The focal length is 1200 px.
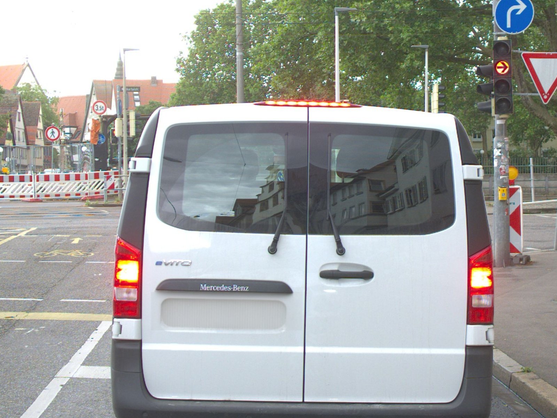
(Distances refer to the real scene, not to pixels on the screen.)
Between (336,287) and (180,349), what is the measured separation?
2.37ft

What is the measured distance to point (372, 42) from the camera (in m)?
41.7

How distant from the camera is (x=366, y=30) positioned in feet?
135

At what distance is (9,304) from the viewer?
14.0 metres

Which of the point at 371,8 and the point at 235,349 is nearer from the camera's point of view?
the point at 235,349

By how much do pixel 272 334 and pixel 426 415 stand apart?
0.77 m

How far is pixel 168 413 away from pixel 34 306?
29.8ft

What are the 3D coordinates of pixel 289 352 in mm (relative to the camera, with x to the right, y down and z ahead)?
(48, 614, 5160)

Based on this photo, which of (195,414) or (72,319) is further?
(72,319)

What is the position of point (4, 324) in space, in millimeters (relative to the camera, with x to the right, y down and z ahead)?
(-2805, 1177, 12277)

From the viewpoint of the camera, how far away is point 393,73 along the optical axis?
159 ft

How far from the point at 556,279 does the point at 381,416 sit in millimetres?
12698

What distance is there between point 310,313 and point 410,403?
59 centimetres

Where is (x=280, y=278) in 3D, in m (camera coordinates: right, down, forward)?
(0.01, 0.30, 5.17)

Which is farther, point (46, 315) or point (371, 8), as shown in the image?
point (371, 8)

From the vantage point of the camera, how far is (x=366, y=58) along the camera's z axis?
5042 centimetres

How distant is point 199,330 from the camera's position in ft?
17.0

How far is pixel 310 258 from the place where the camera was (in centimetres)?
516

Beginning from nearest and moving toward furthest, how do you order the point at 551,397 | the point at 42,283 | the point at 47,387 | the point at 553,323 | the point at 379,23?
the point at 551,397 < the point at 47,387 < the point at 553,323 < the point at 42,283 < the point at 379,23

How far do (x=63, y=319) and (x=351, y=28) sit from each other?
3756cm

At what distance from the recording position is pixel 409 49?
42.9m

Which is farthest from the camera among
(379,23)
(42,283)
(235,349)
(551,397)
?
(379,23)

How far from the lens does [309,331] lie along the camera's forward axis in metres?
5.16
